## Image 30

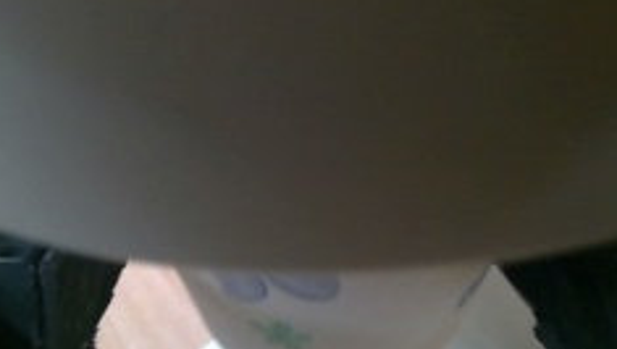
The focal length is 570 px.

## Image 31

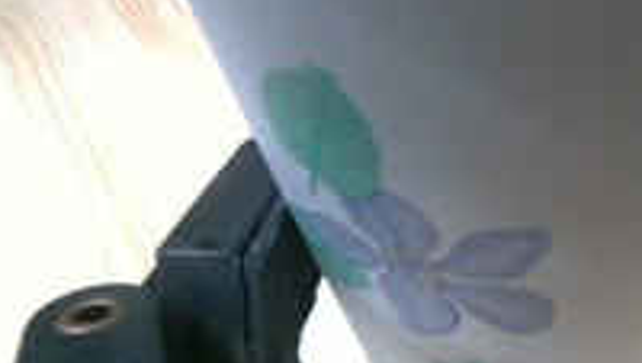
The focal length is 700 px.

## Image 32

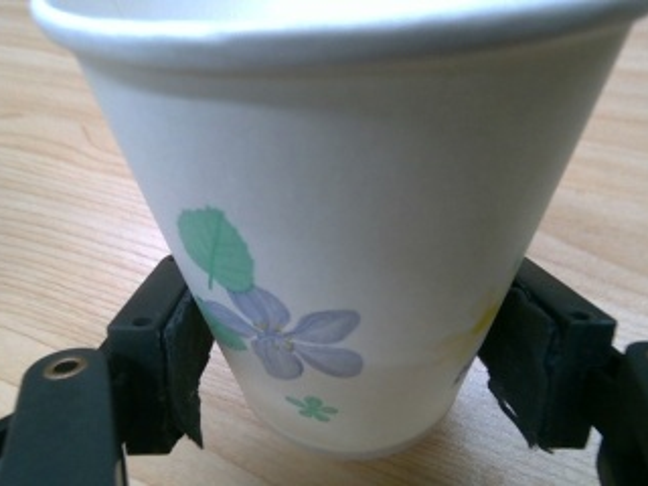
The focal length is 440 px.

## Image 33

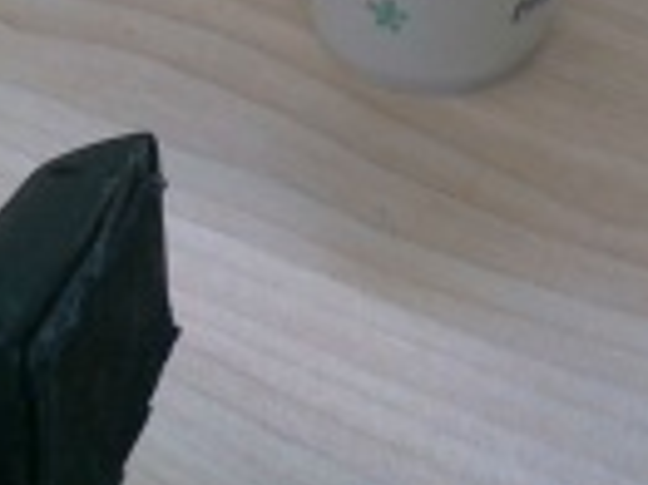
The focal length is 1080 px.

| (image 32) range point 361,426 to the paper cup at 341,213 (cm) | 5.2 |
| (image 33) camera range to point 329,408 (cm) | 18.2 |
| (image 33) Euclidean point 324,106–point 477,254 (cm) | 4.8 |
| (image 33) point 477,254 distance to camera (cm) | 19.9 |
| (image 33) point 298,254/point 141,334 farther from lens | point 298,254 |
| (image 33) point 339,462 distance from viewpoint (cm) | 17.6 |
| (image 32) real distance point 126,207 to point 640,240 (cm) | 18.9 |
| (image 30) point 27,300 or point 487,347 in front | point 27,300 |
